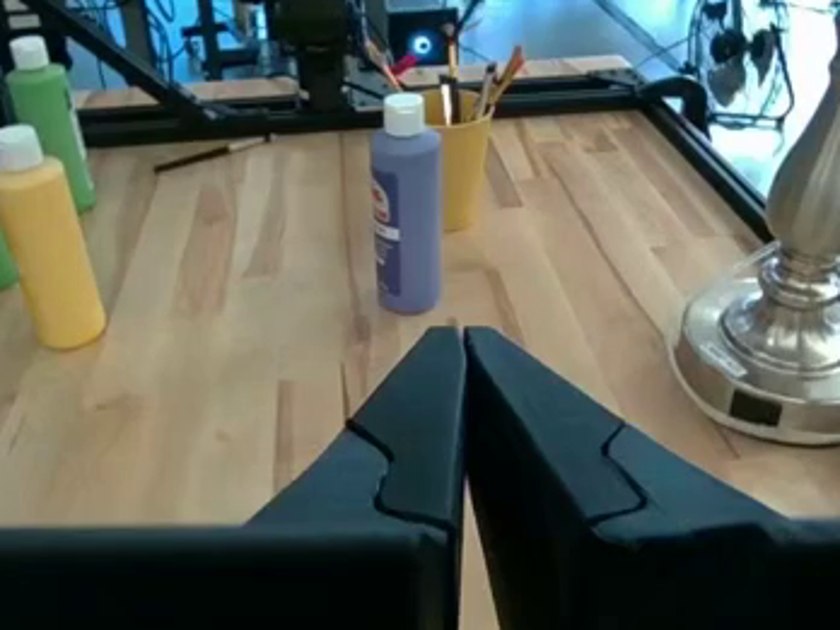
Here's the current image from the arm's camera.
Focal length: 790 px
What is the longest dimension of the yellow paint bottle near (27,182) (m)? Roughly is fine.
0.17 meters.

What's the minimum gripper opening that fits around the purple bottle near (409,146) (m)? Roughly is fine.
Something like 0.05 meters.

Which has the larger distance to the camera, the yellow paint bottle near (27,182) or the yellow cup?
the yellow cup

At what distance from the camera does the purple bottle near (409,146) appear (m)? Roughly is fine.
It's roughly 0.53 meters from the lens.

